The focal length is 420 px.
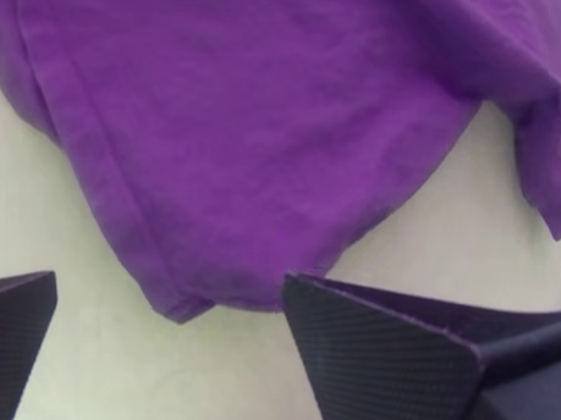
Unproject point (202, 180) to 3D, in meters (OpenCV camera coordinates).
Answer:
(-0.031, -0.012, 0.164)

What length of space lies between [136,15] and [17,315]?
0.139m

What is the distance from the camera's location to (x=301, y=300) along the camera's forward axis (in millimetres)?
102

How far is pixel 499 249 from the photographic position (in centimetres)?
31.1

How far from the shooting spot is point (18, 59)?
137 millimetres

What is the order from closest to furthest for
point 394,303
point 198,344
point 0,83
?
point 394,303
point 0,83
point 198,344

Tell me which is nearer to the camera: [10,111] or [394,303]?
[394,303]

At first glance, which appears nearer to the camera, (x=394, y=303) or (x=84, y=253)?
(x=394, y=303)

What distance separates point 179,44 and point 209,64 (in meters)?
0.016

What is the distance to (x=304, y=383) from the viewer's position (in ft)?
0.730

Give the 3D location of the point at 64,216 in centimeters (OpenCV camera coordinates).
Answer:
(-8.8, 0.4, 15.8)

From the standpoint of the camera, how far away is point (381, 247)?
24.2 cm

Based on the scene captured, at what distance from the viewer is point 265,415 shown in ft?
0.696

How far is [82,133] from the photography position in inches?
5.75

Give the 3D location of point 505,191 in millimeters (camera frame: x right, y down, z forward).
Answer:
(188, -11, 312)

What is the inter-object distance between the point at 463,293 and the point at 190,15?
258 millimetres

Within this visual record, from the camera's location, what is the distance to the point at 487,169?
29.6 cm

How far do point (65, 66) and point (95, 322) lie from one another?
0.111 m

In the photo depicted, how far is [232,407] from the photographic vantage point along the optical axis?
20.2 cm

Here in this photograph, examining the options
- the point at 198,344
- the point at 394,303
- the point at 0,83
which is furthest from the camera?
the point at 198,344

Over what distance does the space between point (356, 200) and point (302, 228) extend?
36 millimetres

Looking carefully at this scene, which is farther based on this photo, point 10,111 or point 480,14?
point 480,14

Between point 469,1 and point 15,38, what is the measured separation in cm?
24.6
